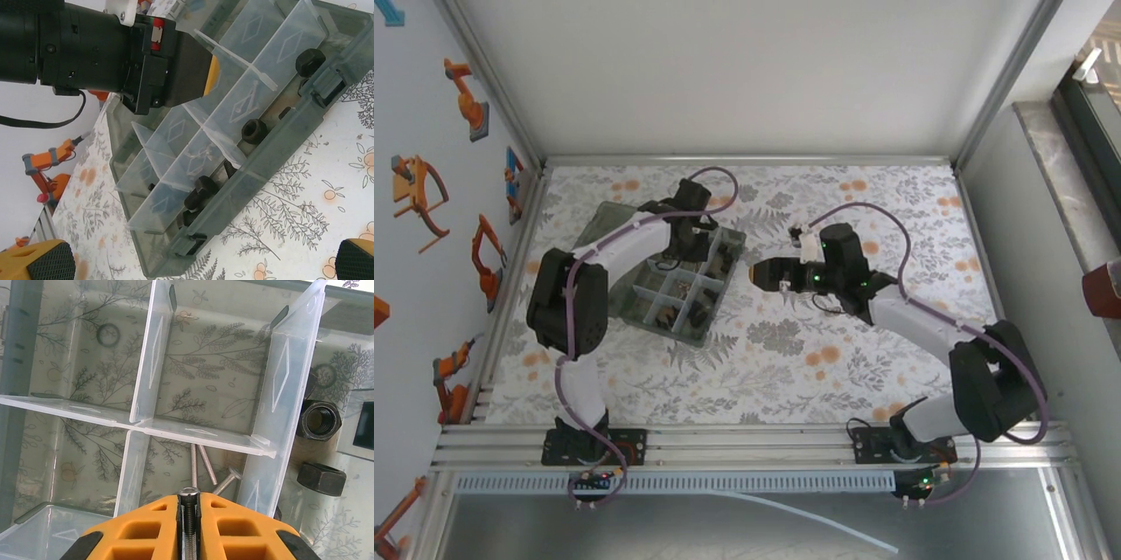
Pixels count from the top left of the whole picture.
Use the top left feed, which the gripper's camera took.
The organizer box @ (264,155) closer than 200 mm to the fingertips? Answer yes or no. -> Yes
